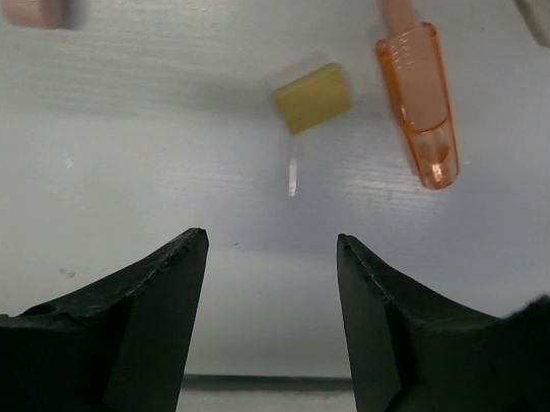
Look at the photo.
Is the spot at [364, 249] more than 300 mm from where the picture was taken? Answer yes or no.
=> No.
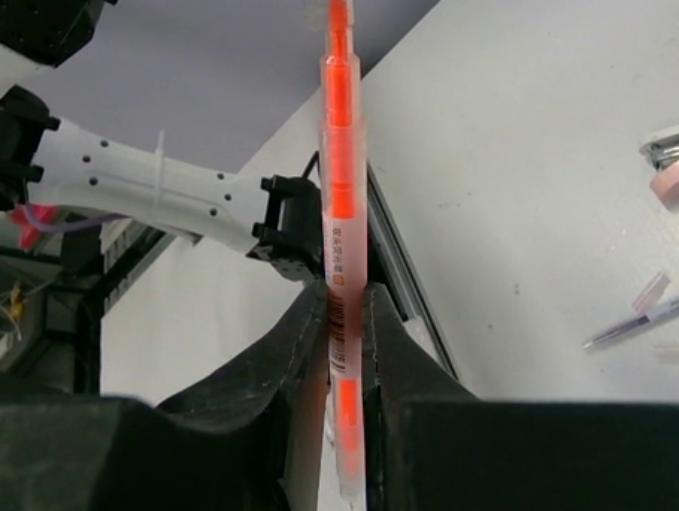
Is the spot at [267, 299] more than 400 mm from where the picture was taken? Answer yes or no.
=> Yes.
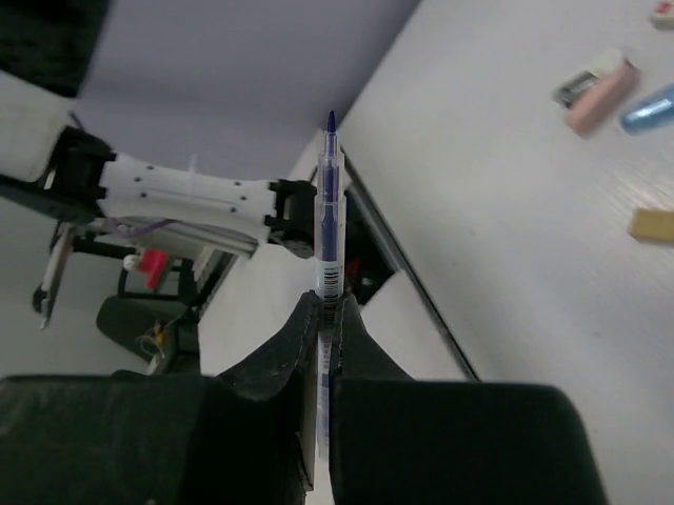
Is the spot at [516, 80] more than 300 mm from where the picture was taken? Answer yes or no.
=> Yes.
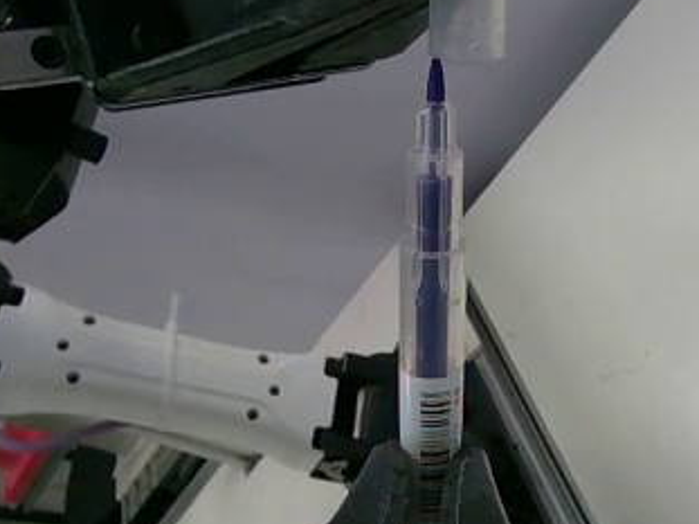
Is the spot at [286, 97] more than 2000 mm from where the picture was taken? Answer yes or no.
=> No.
